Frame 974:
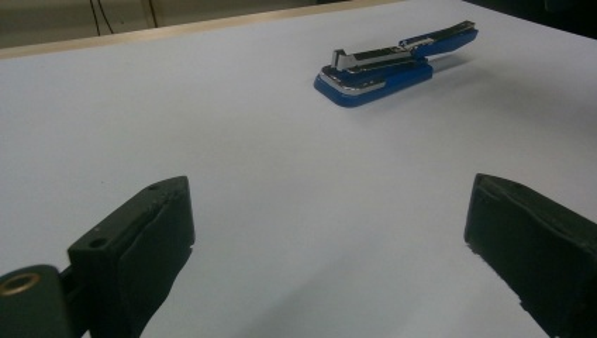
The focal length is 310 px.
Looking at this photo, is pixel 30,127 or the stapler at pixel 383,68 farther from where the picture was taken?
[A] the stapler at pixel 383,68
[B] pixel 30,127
A
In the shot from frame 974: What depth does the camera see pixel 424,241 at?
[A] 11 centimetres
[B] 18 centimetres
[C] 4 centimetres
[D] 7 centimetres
B
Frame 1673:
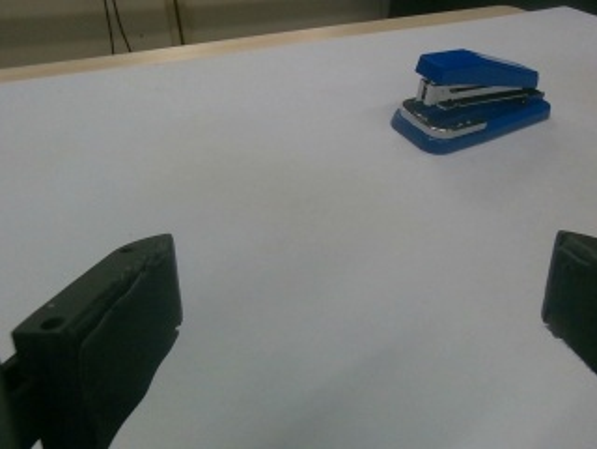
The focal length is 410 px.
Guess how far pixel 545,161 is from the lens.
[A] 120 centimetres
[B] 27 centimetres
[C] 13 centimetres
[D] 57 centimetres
B
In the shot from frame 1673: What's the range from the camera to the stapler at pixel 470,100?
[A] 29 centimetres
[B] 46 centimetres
A
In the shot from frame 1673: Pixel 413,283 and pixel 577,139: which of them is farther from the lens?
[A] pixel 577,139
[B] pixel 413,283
A
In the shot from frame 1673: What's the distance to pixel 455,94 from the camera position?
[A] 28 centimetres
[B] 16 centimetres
A
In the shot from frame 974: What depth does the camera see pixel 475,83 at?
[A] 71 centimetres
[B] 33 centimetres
B
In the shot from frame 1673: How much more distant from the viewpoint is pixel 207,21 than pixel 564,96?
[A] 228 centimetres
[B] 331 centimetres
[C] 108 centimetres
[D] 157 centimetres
C
